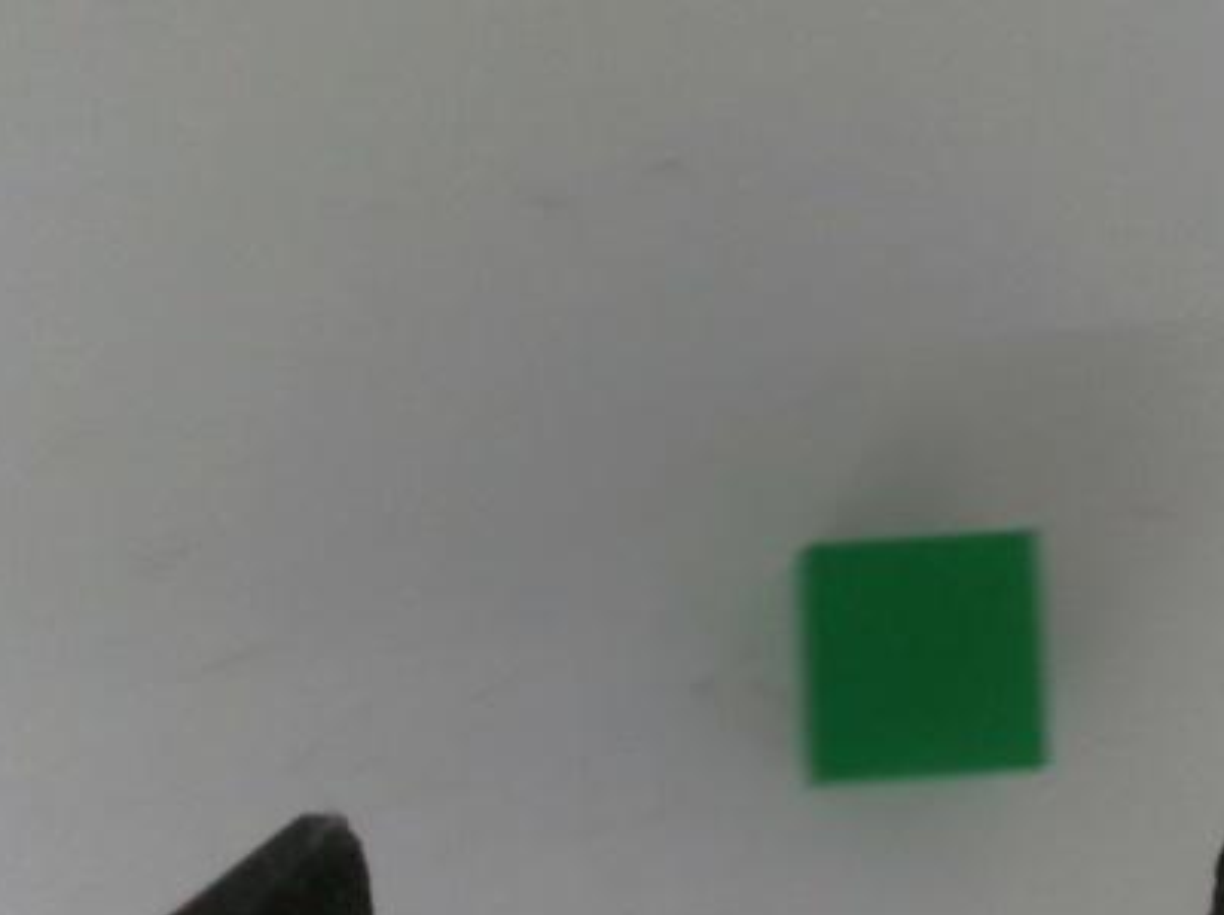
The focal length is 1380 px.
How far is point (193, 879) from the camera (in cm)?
33.7
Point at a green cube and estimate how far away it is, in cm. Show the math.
Position in the image: (923, 660)
Edge pixels: (802, 665), (1046, 649)
Size in the image = sqrt((1046 - 802)^2 + (665 - 649)^2) = 245 px
Physical size: about 5.6 cm
Distance from the camera = focal length * physical size / size in the image = 1380 * 5.6 / 245 = 31.5 cm
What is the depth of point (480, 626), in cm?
34.2
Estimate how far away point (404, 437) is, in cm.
34.6
